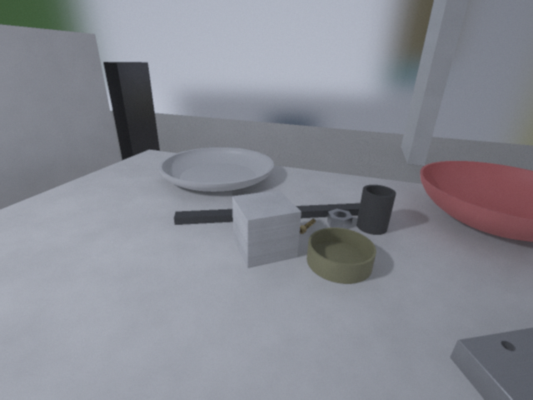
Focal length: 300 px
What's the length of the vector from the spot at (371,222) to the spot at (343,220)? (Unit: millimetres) 31
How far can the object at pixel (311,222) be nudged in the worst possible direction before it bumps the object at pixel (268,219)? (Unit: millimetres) 21
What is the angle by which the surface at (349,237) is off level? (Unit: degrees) 90
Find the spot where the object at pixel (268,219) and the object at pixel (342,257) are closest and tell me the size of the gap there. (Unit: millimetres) 9
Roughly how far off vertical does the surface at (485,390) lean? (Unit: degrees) 0
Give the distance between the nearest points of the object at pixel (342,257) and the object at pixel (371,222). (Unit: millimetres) 39
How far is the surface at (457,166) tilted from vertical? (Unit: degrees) 23
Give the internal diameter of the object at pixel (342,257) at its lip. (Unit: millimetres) 59
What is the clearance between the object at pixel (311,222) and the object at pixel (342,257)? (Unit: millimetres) 24
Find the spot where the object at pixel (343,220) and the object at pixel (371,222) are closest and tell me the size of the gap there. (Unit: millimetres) 7
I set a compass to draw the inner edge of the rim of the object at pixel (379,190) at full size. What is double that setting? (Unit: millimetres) 29
